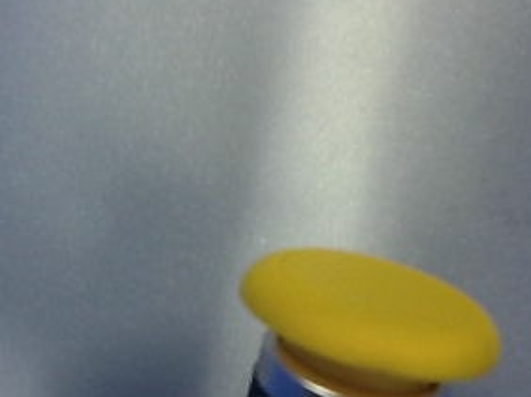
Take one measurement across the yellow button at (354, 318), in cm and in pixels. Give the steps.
True size: about 4.3 cm
Endpoints: (241, 286), (496, 359)
Size in pixels = sqrt((496 - 241)^2 + (359 - 286)^2) = 265 px
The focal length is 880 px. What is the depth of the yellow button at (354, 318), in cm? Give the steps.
Depth = focal length * true size / size in pixels = 880 * 4.3 / 265 = 14.3 cm
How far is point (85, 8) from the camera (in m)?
0.18
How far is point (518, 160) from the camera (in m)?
0.17
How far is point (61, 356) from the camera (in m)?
0.18
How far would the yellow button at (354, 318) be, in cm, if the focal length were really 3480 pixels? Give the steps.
Depth = focal length * true size / size in pixels = 3480 * 4.3 / 265 = 56.5 cm
